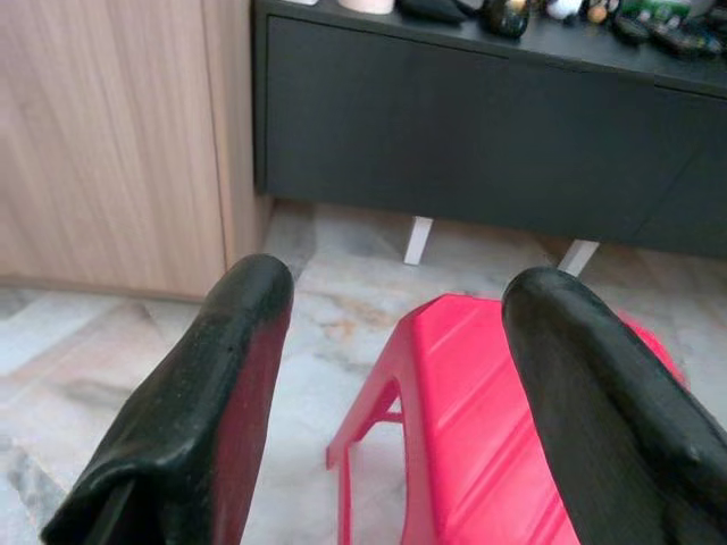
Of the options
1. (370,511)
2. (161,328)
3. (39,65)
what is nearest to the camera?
(39,65)

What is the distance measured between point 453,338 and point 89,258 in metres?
0.67

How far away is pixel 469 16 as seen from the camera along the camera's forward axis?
781mm

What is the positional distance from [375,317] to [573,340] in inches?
37.10

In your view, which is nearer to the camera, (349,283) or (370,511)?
(370,511)

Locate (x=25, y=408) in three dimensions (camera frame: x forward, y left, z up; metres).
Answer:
(0.751, 0.560, -0.226)

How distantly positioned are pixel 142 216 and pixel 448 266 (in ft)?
2.37

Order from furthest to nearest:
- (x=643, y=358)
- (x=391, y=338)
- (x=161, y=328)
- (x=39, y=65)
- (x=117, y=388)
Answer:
(x=161, y=328), (x=117, y=388), (x=39, y=65), (x=391, y=338), (x=643, y=358)

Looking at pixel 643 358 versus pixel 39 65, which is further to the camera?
pixel 39 65

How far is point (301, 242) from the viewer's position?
1.15 m

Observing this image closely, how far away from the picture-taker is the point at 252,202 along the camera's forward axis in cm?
88.3

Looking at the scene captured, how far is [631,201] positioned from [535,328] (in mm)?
955

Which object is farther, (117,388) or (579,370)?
(117,388)

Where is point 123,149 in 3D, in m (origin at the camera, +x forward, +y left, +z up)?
(0.640, 0.340, 0.169)

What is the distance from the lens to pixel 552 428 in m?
0.09

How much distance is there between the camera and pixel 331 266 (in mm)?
1106

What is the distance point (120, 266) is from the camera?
801 mm

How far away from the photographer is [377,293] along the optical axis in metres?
1.07

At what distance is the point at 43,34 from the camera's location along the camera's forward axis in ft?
1.75

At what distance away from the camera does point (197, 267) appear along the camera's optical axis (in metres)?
0.80

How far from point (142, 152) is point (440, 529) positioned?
599 mm

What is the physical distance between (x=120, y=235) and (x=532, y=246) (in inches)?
39.93

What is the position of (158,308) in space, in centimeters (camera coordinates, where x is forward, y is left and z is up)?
(92.7, 42.1, -7.6)
